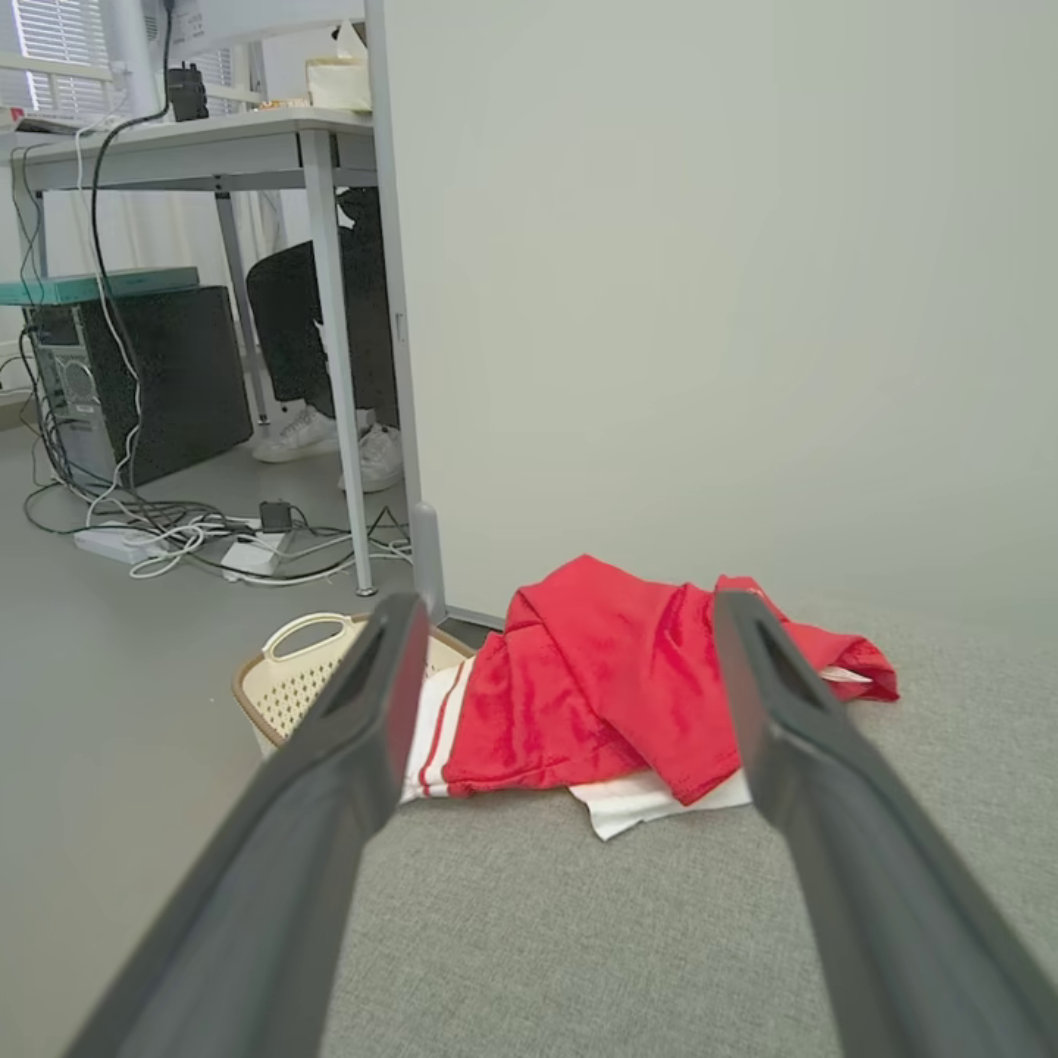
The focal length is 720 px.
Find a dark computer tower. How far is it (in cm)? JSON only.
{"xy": [180, 328], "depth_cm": 176.9}
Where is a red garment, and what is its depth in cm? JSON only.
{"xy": [591, 703], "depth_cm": 35.5}
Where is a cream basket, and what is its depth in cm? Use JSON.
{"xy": [284, 678], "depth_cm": 84.1}
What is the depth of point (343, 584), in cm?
142.2
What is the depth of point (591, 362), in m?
0.884
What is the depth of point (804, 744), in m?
0.078
